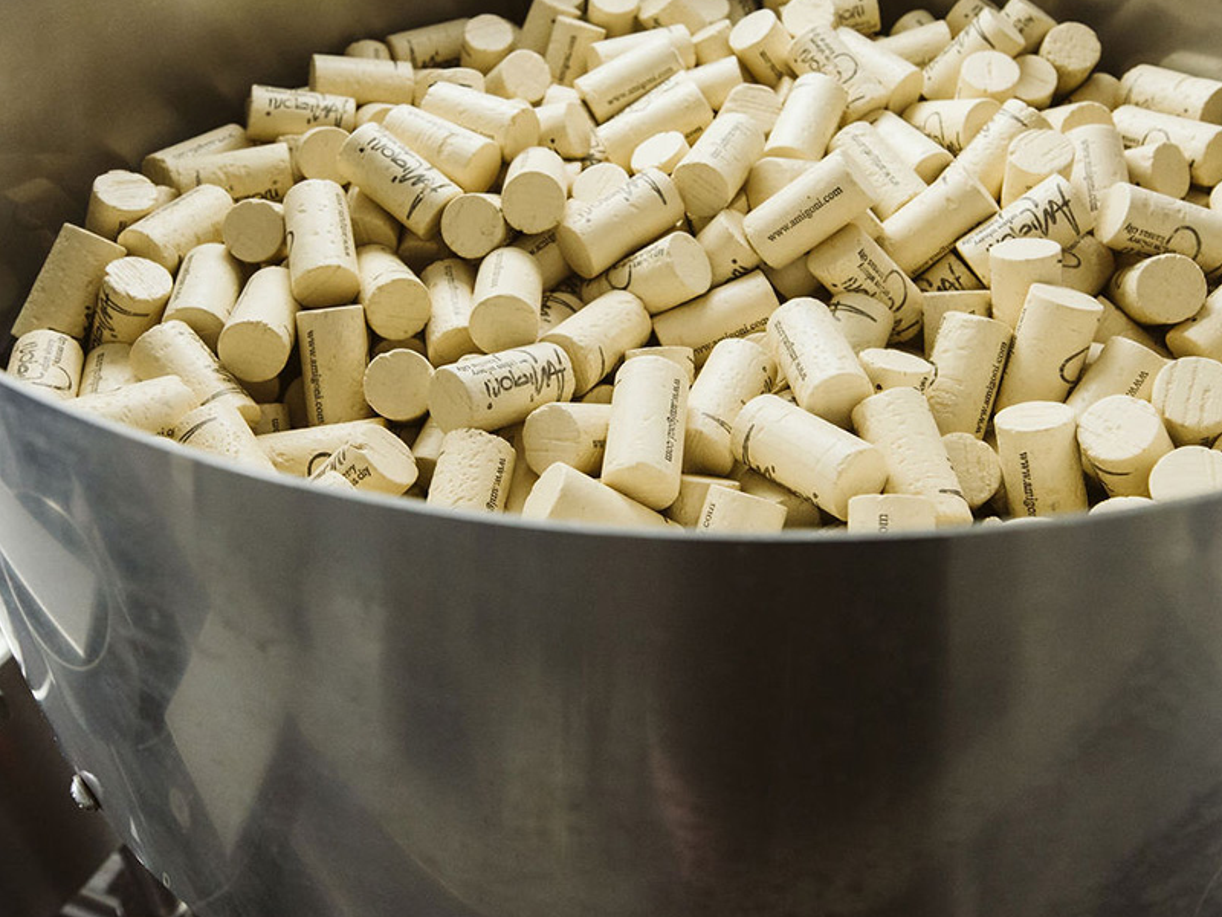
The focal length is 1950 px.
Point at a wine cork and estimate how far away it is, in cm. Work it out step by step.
Location: (808, 454)
Edges: (737, 419), (882, 489)
Span in the image = √((882 − 737)² + (489 − 419)²) = 161 px
Physical span ≈ 4.3 cm
Depth = focal length × physical span / span in the image = 1950 × 4.3 / 161 = 52.1 cm
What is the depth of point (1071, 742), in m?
0.349
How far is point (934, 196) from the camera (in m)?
0.645
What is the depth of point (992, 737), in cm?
34.6
